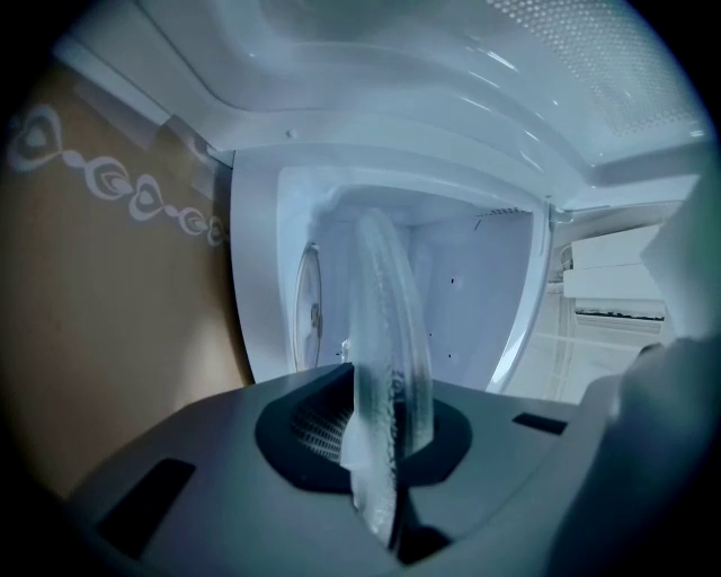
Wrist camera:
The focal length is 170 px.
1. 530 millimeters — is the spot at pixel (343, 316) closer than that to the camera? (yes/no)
yes
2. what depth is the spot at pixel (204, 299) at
77 millimeters
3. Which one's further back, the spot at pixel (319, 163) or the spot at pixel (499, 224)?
the spot at pixel (499, 224)
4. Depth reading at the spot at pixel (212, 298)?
84 millimeters
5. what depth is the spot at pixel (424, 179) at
81 millimeters
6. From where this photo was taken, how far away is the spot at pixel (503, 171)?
60 millimeters
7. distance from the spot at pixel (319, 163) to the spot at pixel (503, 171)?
91 millimeters
